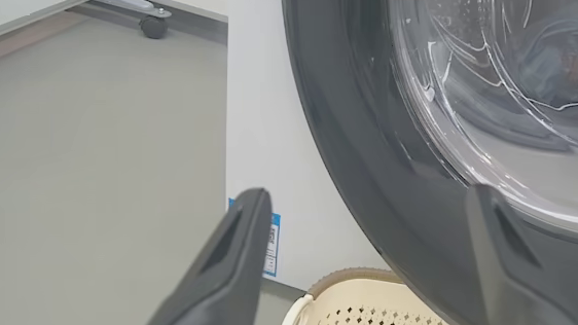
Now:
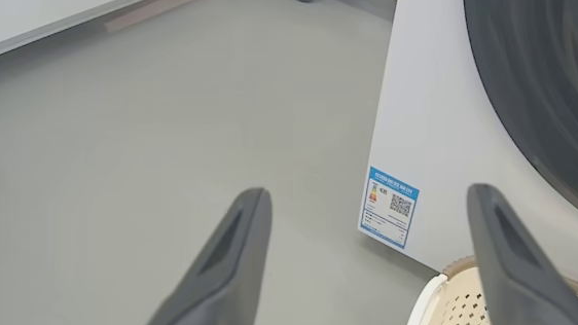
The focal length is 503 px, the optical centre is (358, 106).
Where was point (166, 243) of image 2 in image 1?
[9, 317]
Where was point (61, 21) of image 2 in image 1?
out of view
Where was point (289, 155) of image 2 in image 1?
[148, 200]
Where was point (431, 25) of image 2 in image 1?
[270, 53]
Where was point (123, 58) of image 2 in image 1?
out of view
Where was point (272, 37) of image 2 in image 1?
[122, 77]
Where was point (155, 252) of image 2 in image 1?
out of view
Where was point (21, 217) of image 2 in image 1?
out of view
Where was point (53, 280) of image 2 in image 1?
out of view
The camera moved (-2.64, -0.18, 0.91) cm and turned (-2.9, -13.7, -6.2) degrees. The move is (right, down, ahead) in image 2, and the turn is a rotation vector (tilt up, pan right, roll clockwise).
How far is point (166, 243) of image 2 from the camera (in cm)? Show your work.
Same point in image 1: (9, 317)
Lens distortion: too large to triangulate
Depth by eye ≈ 57.0 cm
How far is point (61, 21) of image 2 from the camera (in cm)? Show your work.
Same point in image 1: out of view, so can't triangulate
Depth by eye ≈ 83.6 cm
